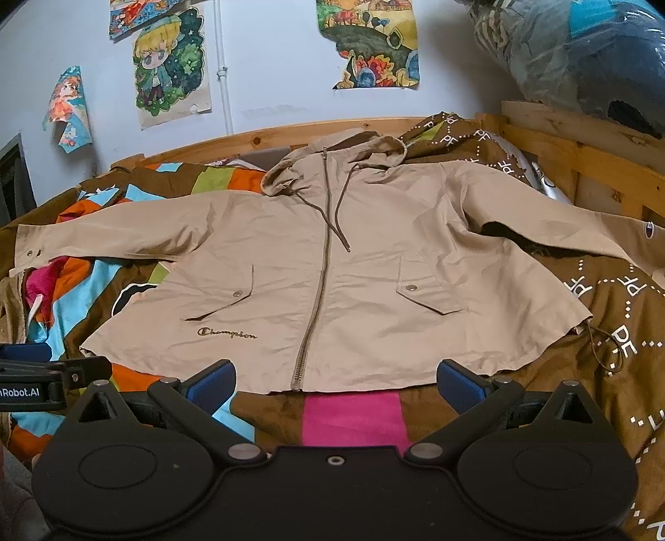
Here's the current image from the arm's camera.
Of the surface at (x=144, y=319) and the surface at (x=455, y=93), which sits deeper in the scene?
The surface at (x=455, y=93).

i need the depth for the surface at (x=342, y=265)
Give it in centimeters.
42.4 centimetres.

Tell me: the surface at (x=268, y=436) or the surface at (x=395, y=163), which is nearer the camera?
The surface at (x=268, y=436).

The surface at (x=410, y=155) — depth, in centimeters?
64.1 centimetres.

